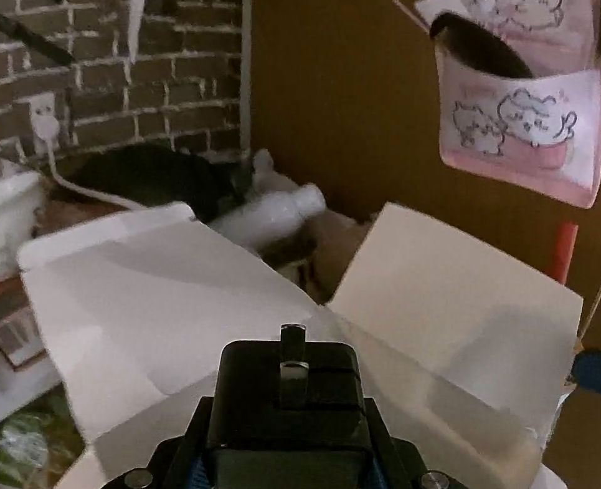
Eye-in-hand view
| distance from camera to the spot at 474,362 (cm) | 17.1 |
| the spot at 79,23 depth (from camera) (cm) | 43.4 |
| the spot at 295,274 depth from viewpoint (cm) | 41.5 |
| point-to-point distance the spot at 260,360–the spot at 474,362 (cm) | 12.2 |
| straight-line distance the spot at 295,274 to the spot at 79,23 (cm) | 49.0 |
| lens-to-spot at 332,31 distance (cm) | 47.8 |
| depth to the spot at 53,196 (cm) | 39.1 |
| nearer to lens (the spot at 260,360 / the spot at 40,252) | spot at 260,360 |
